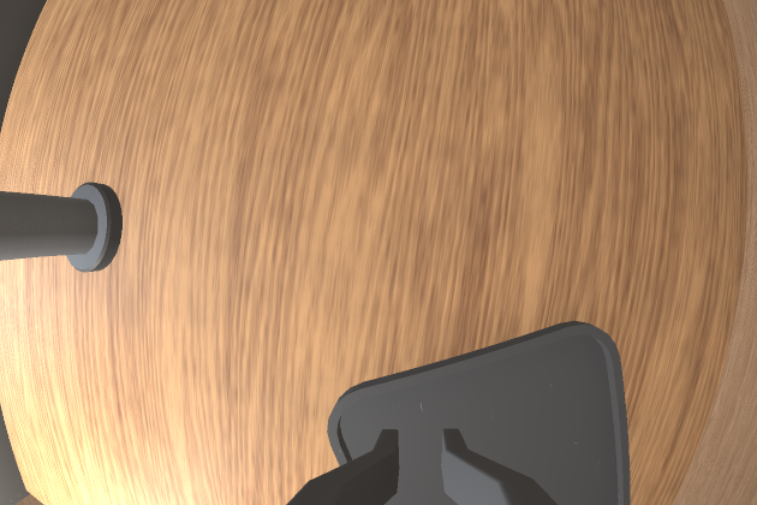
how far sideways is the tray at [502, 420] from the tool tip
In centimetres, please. Right by 6.9 cm
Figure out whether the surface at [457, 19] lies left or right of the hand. Right
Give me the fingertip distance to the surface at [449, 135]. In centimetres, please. 22.0 cm
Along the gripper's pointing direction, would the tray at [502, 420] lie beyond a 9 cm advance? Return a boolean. True
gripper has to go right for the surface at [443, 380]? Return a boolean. True
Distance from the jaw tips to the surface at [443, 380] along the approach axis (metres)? 0.127 m
